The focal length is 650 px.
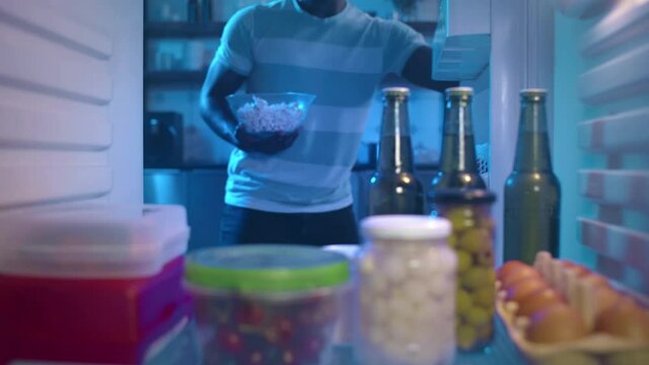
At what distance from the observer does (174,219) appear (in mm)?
721

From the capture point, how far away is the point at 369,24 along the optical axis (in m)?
1.53

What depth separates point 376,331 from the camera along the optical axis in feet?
1.72

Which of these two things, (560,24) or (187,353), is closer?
(187,353)

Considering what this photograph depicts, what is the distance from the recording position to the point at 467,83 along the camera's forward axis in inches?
52.7

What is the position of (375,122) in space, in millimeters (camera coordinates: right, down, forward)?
(254, -299, 3197)

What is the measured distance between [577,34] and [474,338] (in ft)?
1.68

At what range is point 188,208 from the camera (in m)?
2.97

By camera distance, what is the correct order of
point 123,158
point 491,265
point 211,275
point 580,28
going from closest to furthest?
point 211,275
point 491,265
point 580,28
point 123,158

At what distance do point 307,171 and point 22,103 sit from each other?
0.81 meters

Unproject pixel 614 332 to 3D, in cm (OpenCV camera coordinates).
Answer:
(23, 12, 51)

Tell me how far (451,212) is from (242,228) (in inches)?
37.2

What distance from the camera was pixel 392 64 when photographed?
59.2 inches

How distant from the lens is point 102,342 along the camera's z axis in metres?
0.58

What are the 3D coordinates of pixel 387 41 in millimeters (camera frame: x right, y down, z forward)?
(148, -331, 1509)

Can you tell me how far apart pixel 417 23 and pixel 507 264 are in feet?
8.30

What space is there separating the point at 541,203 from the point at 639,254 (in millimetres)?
120

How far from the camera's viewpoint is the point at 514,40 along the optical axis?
3.10ft

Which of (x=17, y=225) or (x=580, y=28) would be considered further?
(x=580, y=28)

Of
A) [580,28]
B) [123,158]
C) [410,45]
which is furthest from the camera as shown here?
[410,45]

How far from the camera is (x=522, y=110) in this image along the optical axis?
0.75 m

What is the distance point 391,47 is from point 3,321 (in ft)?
3.63

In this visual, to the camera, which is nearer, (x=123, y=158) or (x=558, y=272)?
(x=558, y=272)
